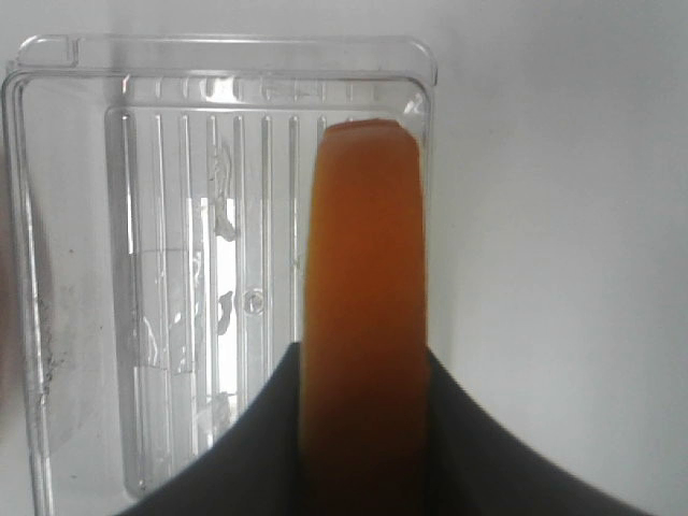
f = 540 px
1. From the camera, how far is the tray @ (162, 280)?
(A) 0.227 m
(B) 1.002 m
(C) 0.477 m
(A)
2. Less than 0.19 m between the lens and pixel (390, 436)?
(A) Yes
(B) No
(A)
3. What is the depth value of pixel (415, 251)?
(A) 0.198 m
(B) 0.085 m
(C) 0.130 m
(B)
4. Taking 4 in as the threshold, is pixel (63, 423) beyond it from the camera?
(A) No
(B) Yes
(B)
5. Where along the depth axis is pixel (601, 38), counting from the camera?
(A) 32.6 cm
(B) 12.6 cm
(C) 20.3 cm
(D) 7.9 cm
(C)
